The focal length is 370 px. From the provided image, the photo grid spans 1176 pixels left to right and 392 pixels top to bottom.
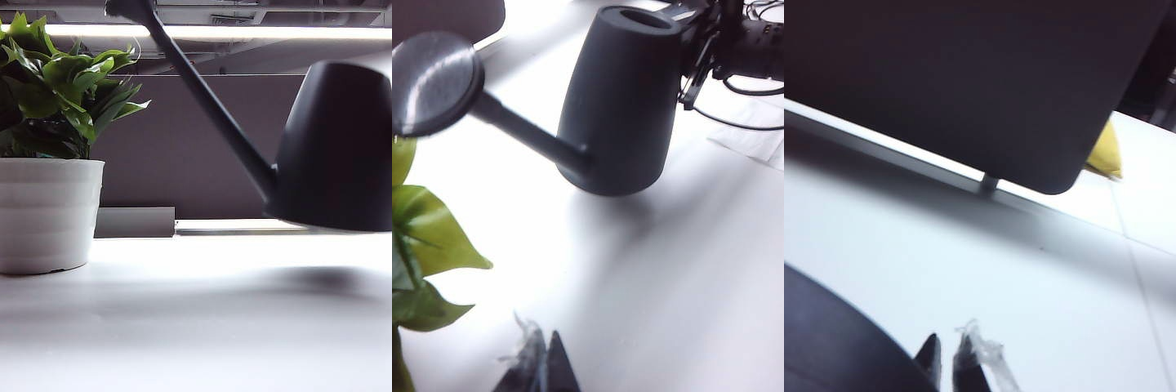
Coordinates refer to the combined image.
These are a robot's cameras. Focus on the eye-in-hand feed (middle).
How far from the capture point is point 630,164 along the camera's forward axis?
39.0cm

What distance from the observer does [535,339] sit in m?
0.376

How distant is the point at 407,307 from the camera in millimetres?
172

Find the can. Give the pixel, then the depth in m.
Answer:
(625,98), 0.349 m

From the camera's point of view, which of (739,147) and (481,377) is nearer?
(481,377)

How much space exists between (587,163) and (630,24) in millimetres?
136

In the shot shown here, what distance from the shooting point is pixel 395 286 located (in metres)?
0.170

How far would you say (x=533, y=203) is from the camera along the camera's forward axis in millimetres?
491

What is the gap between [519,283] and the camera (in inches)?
16.33

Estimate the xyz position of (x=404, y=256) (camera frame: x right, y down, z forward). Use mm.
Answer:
(-88, 29, 178)

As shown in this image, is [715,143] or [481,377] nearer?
[481,377]

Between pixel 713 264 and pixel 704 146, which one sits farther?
pixel 704 146

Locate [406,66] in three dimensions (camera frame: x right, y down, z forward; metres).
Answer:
(-0.109, -0.078, 0.222)

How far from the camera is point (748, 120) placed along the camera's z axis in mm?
601

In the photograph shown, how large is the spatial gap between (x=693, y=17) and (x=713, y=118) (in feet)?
0.761

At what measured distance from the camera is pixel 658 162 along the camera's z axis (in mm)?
410

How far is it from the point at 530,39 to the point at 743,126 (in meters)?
0.466

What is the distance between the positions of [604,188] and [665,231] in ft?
0.354
